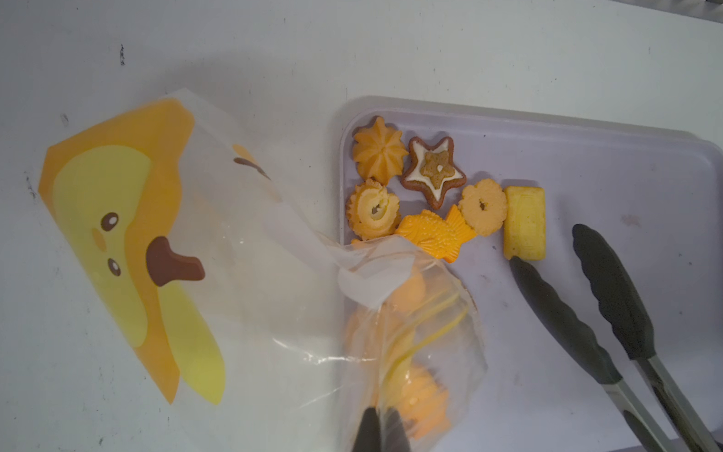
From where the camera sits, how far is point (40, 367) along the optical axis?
184mm

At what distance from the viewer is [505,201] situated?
0.250 m

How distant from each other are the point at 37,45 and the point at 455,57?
0.298m

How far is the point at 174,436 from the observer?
7.60 inches

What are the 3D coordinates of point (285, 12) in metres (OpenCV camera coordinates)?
(-0.058, -0.153, 0.245)

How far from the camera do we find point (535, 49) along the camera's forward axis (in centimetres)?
29.2

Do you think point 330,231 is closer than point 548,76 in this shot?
Yes

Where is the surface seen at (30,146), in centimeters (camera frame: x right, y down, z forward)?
(-20.8, -4.6, 19.8)

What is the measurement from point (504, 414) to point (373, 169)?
0.209 metres

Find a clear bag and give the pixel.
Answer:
[234,313]

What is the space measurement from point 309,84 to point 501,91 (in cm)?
16.7

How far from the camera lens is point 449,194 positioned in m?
0.246

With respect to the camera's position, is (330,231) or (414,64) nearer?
(330,231)

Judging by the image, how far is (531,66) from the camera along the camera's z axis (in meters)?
0.288

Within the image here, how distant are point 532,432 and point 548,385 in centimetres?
3.8

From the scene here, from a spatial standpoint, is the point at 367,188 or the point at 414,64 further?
the point at 414,64

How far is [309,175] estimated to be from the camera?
23.2cm

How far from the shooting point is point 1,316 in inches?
7.21
